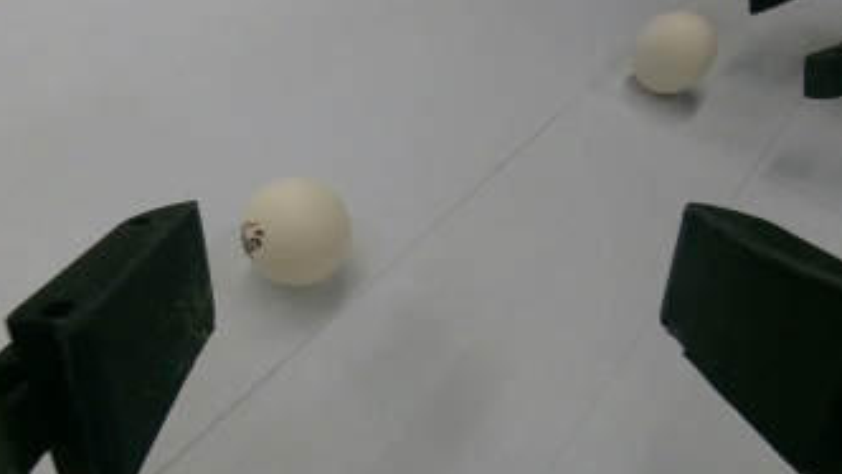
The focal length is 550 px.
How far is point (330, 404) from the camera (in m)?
0.185
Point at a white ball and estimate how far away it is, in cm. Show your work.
Location: (297, 221)
Edge pixels: (295, 178), (295, 285)
Size in pixels = 285 - 178 = 107 px
Real size ≈ 3.8 cm
Depth = focal length × real size / size in pixels = 550 × 3.8 / 107 = 19.5 cm
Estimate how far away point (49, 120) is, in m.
0.259
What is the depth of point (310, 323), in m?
0.202
